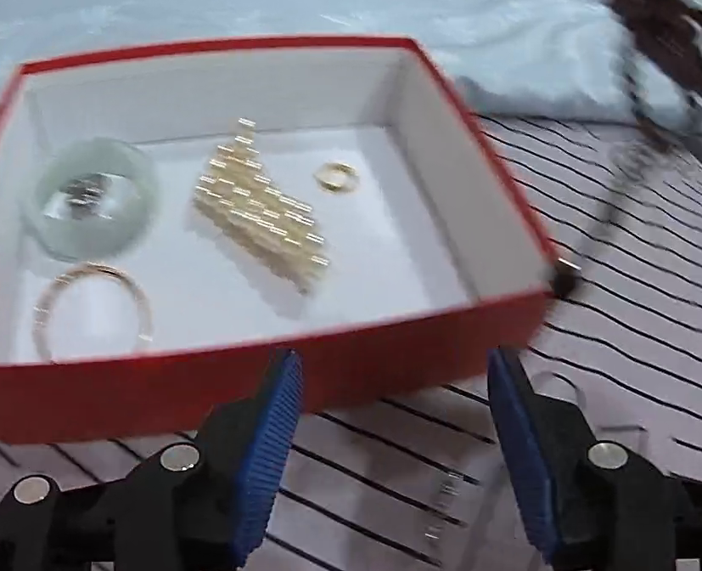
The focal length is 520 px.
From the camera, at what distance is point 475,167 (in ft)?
0.762

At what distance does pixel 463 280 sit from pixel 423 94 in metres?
0.106

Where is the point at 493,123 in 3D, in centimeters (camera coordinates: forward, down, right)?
(34.0, -11.1, 9.9)

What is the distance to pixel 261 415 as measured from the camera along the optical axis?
10.2 centimetres

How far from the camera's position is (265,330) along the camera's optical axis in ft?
0.746

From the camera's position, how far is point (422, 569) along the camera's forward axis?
17.4 cm

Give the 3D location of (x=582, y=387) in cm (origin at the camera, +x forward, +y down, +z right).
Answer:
(22.6, 5.1, 10.7)

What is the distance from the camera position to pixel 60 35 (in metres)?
0.284

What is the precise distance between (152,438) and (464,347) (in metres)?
0.126

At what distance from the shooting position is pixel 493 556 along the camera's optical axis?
17.8cm

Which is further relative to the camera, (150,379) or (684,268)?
(684,268)

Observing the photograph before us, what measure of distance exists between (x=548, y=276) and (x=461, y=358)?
4.7 cm

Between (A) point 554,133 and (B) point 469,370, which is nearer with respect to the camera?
(B) point 469,370

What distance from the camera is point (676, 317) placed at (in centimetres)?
25.7

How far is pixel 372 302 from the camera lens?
24.3 cm

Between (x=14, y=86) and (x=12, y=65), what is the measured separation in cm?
7.0

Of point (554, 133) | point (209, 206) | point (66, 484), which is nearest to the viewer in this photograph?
point (66, 484)

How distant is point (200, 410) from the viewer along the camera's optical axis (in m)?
0.180

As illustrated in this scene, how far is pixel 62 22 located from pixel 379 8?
0.239m

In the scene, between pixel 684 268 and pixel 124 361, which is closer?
pixel 124 361

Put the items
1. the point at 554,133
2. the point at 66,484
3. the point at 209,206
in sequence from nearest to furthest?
the point at 66,484 < the point at 209,206 < the point at 554,133

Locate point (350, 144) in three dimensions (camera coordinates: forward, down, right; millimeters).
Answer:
(308, -85, -1)

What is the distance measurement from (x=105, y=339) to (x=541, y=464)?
0.193 m
